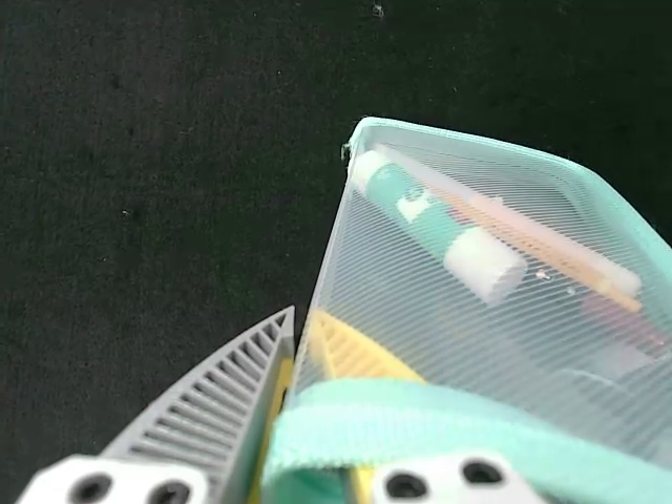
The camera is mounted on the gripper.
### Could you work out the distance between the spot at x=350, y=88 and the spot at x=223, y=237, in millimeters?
103 mm

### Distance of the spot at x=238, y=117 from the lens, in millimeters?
250 mm

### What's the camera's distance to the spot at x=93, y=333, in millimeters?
250 mm

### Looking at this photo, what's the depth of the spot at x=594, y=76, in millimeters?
256 mm

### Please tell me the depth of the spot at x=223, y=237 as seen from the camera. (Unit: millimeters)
251 mm

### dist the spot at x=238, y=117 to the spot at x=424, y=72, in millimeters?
101 mm

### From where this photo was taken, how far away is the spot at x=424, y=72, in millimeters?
253 mm

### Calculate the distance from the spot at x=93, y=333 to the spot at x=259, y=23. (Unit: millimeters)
183 mm

